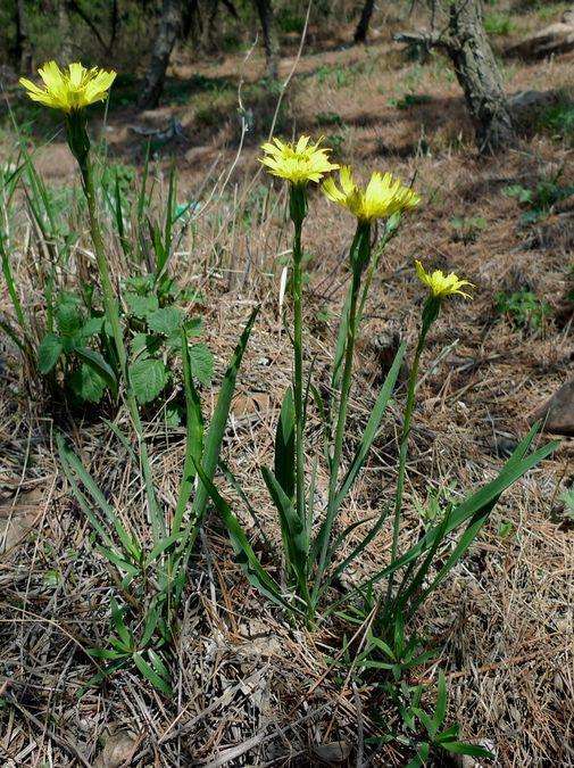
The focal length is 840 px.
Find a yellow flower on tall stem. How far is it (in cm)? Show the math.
Position in the image: (74, 109)
Edges: (64, 68), (156, 539)
Apparent size = sqrt((156 - 64)**2 + (539 - 68)**2) = 480 px
Actual size ~ 20.1 cm
Distance from the camera = focal length * actual size / apparent size = 840 * 20.1 / 480 = 35.2 cm
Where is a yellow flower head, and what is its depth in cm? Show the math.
Position in the image: (372, 196)
Edges: (323, 189), (419, 200)
Apparent size = sqrt((419 - 323)**2 + (200 - 189)**2) = 97 px
Actual size ~ 4.0 cm
Distance from the camera = focal length * actual size / apparent size = 840 * 4.0 / 97 = 34.6 cm
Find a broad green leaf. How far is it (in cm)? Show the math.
Position in the image: (290, 528)
Edges: (266, 467), (306, 587)
Apparent size = sqrt((306 - 266)**2 + (587 - 467)**2) = 126 px
Actual size ~ 6.4 cm
Distance from the camera = focal length * actual size / apparent size = 840 * 6.4 / 126 = 42.7 cm
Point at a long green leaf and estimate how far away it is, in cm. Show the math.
Position in the image: (468, 506)
Edges: (325, 613), (557, 440)
Apparent size = sqrt((557 - 325)**2 + (613 - 440)**2) = 289 px
Actual size ~ 13.6 cm
Distance from the camera = focal length * actual size / apparent size = 840 * 13.6 / 289 = 39.5 cm
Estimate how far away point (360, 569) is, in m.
0.49
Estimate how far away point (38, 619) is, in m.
0.44
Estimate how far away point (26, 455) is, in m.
0.51
